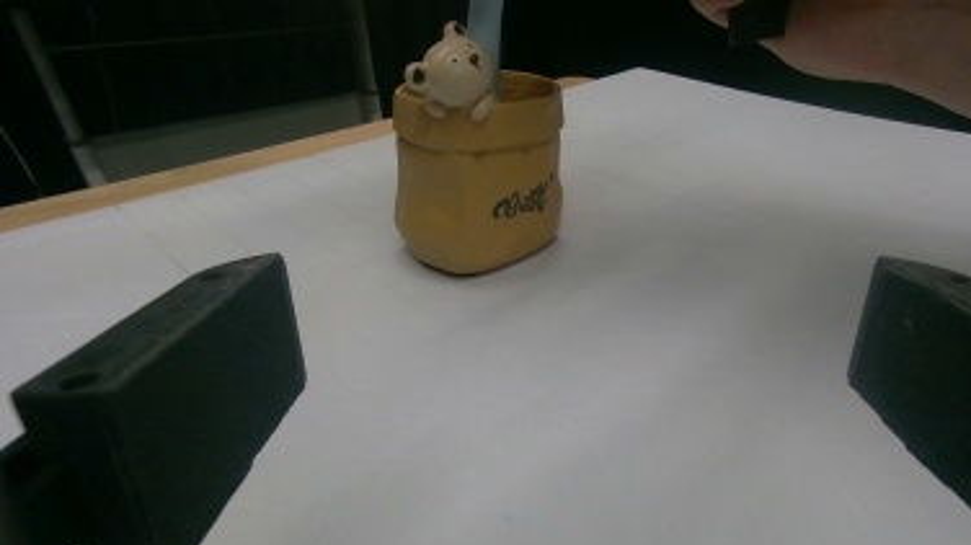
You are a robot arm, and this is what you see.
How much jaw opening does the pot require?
7.4 centimetres

